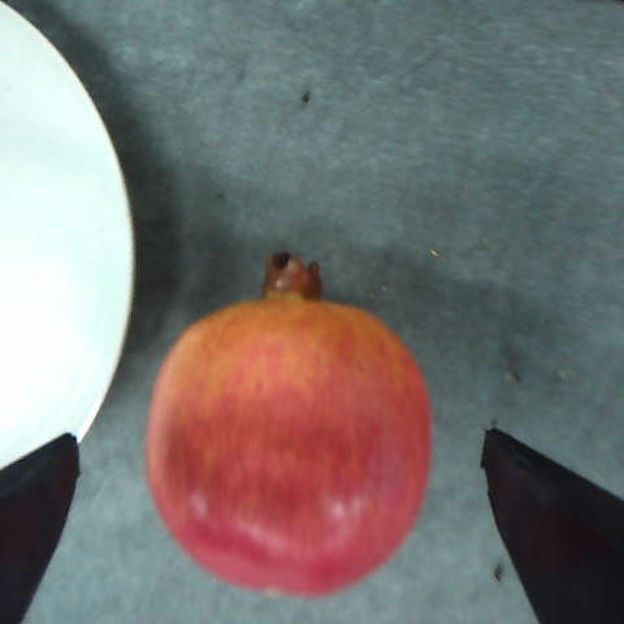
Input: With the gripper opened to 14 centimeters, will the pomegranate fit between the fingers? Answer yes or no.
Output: yes
